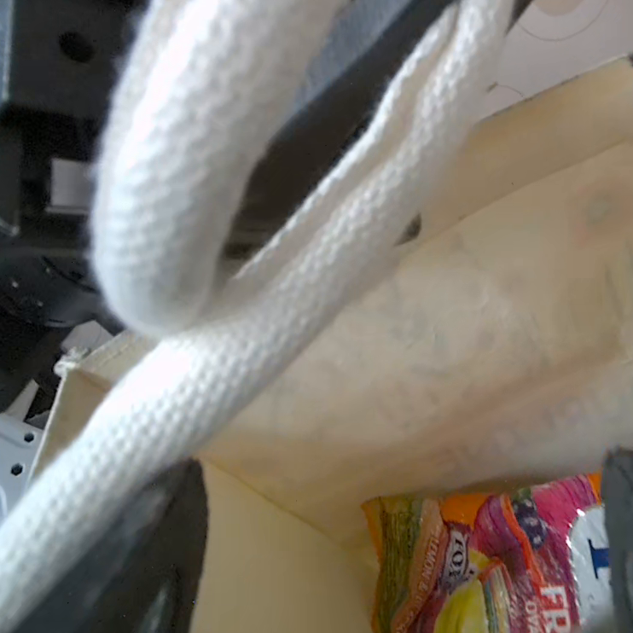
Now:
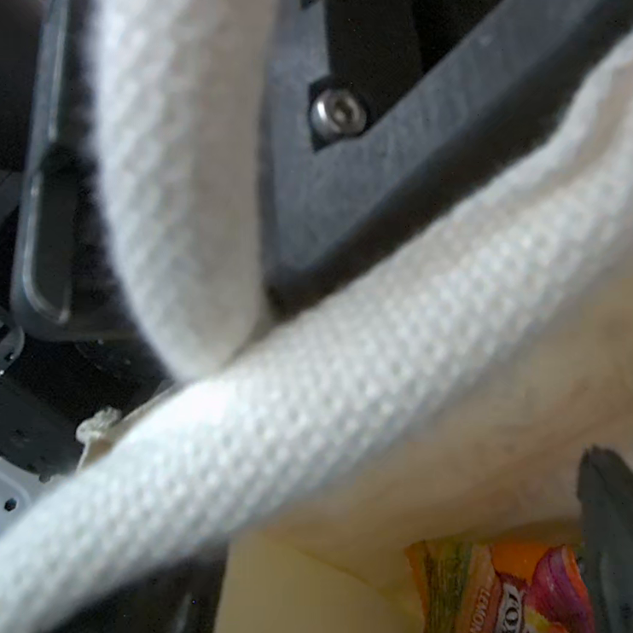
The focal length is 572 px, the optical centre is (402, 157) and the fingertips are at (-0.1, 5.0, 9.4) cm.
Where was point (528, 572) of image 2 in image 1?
[471, 518]
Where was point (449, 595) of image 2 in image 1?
[402, 545]
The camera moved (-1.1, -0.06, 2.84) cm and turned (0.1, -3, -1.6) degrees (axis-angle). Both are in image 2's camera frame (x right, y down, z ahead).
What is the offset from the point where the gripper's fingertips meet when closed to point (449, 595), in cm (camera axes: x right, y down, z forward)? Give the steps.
Same point in image 1: (402, 545)
Lens distortion: small
Without the rotation = (402, 545) rotated by (-0.1, 3, 1.6) degrees = (421, 547)
Parallax in y = 547 - 595 = -48 px
Pixels from centre = 547 - 157 = 390 px
Depth = (focal length × move down - pixels from centre × move ahead) / parallax = (572 × (-0.06) - 390 × 2.84) / (-48) = (-34.32 - 1107.6) / (-48) = -1141.92 / (-48) = 23.8 cm
Right of the camera ≈ 1.9 cm
Down from the camera ≈ 17.1 cm
Offset = (right, down, depth) - fingertips = (1.9, 17.1, 23.8) - (-0.1, 5.0, 9.4) = (2.0, 12.1, 14.4) cm
Would the fingertips close on that exact spot? no
